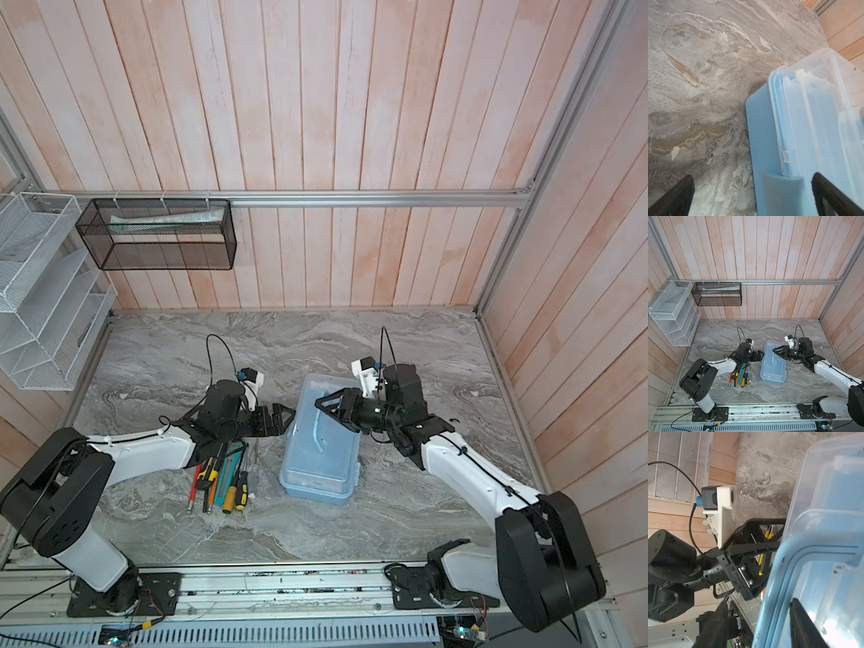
<question>How much should the claw move across and up or down to aim at the blue handle at (776, 588)? Answer in inches.</question>
<answer>0.5 right and 0.8 up</answer>
<question>Give the depth of the blue handle at (776, 588) relative to the camera. Answer in inches.</question>
<answer>3.3</answer>
